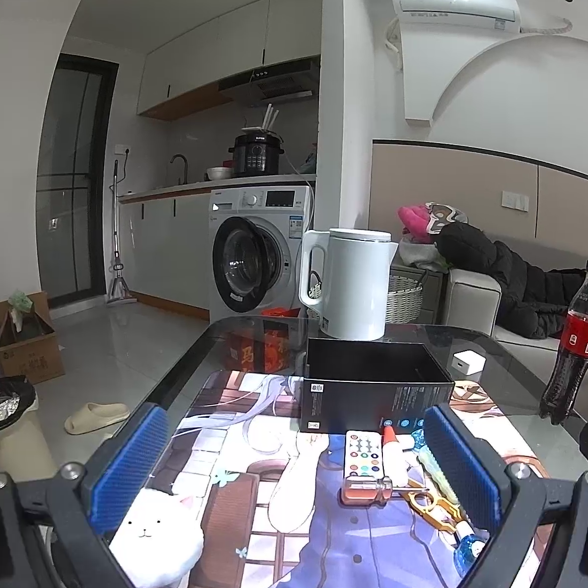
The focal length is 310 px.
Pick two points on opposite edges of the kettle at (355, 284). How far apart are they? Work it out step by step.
Actual span ≈ 18.9 cm
Edge pixels: (299, 279), (388, 287)
Span in the image = sqrt((388 - 299)^2 + (287 - 279)^2) = 89 px
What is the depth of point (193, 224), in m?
1.811
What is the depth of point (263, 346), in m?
0.585
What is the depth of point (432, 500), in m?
0.233
